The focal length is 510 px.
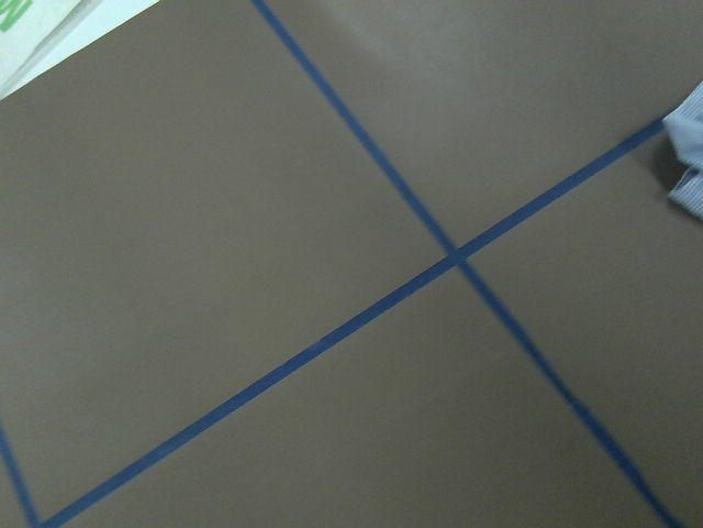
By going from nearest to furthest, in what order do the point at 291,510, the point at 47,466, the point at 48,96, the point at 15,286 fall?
1. the point at 291,510
2. the point at 47,466
3. the point at 15,286
4. the point at 48,96

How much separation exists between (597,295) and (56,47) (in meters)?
0.72

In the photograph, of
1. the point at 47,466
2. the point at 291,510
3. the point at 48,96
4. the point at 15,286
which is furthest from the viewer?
the point at 48,96

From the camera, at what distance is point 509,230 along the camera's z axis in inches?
16.02

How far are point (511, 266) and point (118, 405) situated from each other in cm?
33.4

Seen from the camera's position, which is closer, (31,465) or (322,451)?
(322,451)

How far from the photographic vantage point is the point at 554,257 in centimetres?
39.6

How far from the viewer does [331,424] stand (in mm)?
386

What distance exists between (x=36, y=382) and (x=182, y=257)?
161 mm

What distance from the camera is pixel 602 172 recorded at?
40.9 cm

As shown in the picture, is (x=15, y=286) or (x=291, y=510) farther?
(x=15, y=286)

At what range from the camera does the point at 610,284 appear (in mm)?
384

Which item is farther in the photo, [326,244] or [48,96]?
[48,96]

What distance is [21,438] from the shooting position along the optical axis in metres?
0.42

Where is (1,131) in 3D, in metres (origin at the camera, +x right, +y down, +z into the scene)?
(-0.355, -0.137, 0.514)

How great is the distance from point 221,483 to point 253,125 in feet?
1.00

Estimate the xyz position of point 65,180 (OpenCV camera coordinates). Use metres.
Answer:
(-0.273, -0.082, 0.485)

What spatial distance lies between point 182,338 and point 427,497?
22.8 cm

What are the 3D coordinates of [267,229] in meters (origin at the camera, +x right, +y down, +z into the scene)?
(-0.073, -0.032, 0.439)

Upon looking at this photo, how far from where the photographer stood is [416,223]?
0.42 m

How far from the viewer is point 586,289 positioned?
15.17 inches

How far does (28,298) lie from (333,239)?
0.920 feet

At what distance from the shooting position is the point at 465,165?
428mm
